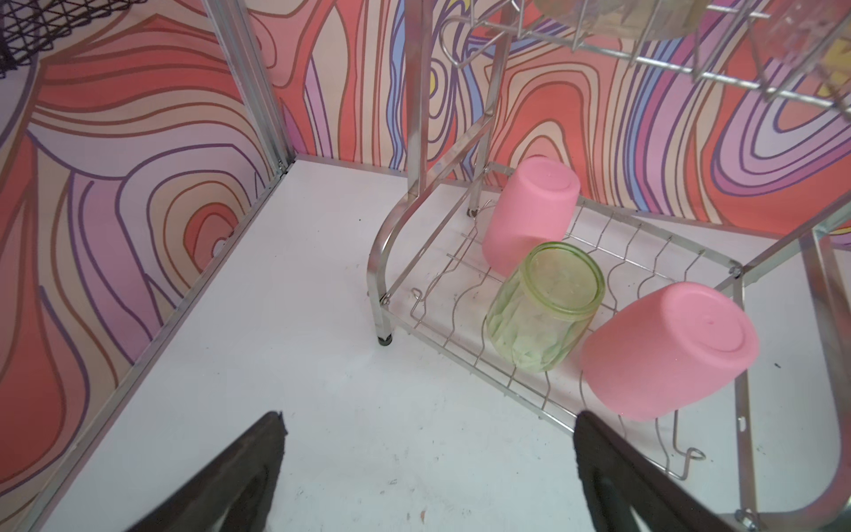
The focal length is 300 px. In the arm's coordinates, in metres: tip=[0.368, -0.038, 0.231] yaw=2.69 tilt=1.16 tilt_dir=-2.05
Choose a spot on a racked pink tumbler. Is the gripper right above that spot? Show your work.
Racked pink tumbler: pixel (678, 344)
Going straight down, the gripper lands at: (410, 491)
Gap right in the picture ≈ 0.162 m
Gap up in the picture ≈ 0.058 m
Picture right, in the arm's axes = (cos(yaw), sin(yaw)) = (cos(2.69), sin(2.69)) = (-0.900, 0.436)
Picture up, in the arm's axes = (-sin(yaw), cos(yaw)) = (-0.436, -0.900)
Move = gap right · picture right + gap up · picture up = 0.162 · (-0.900, 0.436) + 0.058 · (-0.436, -0.900) = (-0.171, 0.018) m
Goal = tip + move = (0.368, -0.038) + (-0.171, 0.018) = (0.197, -0.020) m
Length of the move = √((-0.171)² + 0.018²) = 0.172 m
Lined up (within 0.02 m)? 0.172 ≥ 0.02, so no
